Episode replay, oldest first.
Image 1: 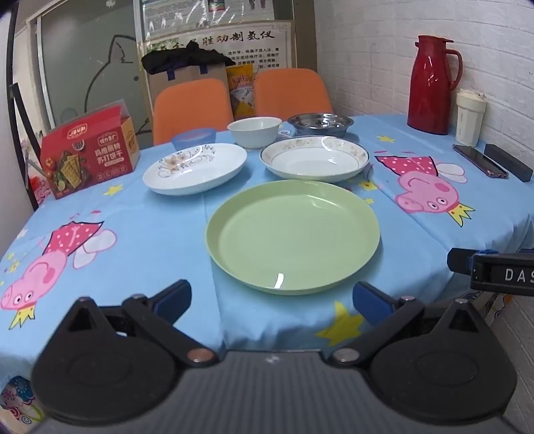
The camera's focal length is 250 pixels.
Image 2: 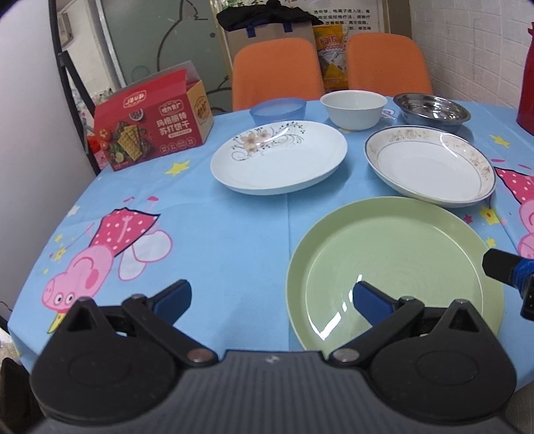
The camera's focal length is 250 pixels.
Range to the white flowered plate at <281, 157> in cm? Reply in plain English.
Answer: 34.4 centimeters or so.
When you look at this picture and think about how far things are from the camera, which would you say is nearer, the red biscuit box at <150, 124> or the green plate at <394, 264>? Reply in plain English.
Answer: I'd say the green plate.
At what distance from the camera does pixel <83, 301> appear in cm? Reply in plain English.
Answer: Roughly 7.5 centimeters.
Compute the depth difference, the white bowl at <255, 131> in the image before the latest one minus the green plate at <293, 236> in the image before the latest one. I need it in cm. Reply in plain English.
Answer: About 19.1 centimeters further away.
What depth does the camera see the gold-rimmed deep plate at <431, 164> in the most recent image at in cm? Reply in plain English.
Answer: The gold-rimmed deep plate at <431, 164> in the most recent image sits about 27.7 centimeters away.
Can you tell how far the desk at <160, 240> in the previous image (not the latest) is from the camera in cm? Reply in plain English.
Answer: Its depth is about 27.2 centimeters.
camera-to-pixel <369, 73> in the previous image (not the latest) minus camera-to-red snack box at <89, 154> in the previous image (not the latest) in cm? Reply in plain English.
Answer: Roughly 49.9 centimeters farther from the camera.
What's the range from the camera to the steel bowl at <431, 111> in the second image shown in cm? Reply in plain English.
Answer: Around 35.7 centimeters.
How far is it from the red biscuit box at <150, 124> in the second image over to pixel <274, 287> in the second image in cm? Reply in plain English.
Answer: ~38.6 centimeters
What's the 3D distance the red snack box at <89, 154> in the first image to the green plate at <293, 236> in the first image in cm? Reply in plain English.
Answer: They're about 46.8 centimeters apart.
